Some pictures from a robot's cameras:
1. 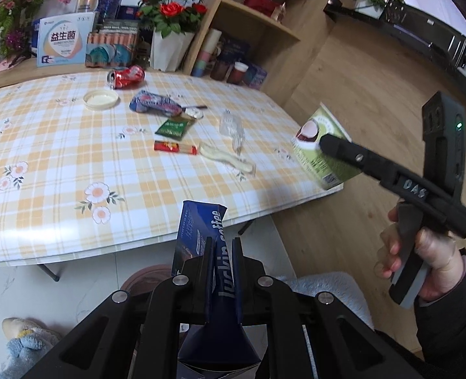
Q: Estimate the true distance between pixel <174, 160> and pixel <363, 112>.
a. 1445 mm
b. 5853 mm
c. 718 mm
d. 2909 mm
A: c
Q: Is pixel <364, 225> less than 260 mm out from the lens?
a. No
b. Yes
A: a
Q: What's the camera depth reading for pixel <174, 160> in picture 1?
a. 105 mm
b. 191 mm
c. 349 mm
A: c
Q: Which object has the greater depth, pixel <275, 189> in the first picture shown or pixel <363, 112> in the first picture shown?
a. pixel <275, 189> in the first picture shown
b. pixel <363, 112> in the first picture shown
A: b
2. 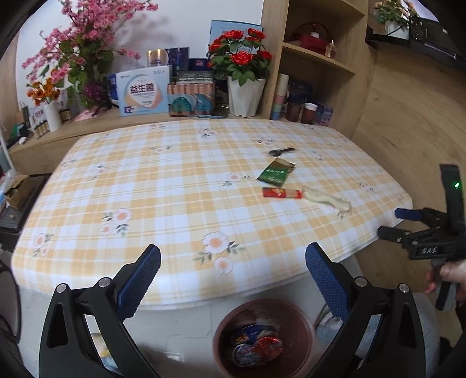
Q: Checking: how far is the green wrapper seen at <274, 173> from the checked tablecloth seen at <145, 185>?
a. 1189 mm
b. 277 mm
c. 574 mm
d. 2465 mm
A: b
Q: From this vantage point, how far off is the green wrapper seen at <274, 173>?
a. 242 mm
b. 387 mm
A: b
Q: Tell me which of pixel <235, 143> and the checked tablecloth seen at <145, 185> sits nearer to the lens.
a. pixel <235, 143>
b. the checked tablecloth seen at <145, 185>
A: b
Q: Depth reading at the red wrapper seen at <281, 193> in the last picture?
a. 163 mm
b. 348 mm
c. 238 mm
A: b
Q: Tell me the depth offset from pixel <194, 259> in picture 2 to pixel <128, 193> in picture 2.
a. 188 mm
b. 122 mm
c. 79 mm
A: c
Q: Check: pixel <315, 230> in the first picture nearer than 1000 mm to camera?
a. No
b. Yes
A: b
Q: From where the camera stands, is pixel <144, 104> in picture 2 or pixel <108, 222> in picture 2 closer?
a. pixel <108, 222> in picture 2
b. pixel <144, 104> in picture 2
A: a
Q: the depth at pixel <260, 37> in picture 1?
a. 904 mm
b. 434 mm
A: a
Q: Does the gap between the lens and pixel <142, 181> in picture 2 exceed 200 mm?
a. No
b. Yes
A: b
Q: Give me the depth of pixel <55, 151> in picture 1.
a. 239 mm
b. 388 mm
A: a
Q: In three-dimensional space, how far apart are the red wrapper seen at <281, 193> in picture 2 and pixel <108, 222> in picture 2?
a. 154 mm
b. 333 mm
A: b
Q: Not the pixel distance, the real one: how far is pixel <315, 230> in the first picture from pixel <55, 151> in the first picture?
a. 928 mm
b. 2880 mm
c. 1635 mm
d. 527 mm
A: a
